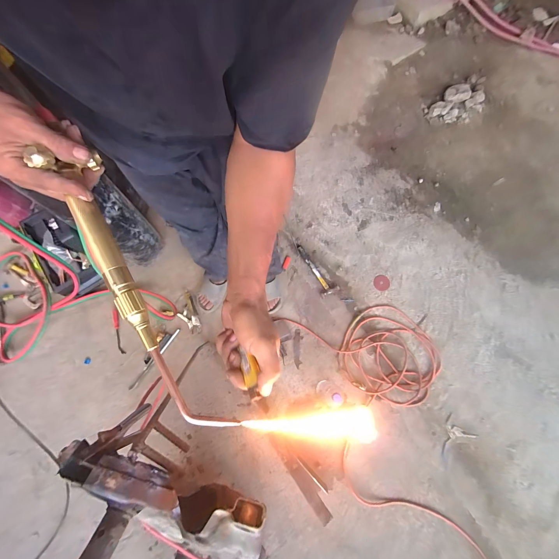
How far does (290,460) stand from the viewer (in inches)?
37.96

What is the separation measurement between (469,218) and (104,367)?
1839mm

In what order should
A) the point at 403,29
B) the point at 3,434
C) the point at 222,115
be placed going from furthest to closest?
1. the point at 403,29
2. the point at 3,434
3. the point at 222,115

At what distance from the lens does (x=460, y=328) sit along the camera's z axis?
43.83 inches

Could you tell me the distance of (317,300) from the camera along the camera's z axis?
1.24 metres

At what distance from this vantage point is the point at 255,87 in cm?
23.6

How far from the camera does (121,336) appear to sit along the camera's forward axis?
47.33 inches

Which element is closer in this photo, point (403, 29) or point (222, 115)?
point (222, 115)

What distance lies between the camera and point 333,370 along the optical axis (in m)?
1.14

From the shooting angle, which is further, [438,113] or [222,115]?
[438,113]

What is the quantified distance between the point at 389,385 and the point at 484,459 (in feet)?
1.40

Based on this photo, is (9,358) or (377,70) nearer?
(9,358)

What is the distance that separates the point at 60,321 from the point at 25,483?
0.64 metres

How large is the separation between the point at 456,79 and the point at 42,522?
2718mm

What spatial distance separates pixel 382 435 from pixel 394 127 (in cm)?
148.3

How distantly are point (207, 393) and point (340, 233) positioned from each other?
3.190ft

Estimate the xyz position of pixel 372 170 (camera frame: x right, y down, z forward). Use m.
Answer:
(0.473, -0.552, 1.306)

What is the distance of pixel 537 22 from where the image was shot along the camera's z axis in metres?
1.34

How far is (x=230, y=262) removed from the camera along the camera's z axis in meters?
0.35

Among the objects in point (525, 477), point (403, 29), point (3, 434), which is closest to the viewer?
point (525, 477)

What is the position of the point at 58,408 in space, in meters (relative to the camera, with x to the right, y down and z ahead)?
(-0.949, 0.555, 1.107)

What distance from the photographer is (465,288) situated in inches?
45.13

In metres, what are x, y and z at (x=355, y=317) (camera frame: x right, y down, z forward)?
(0.352, 0.177, 1.191)
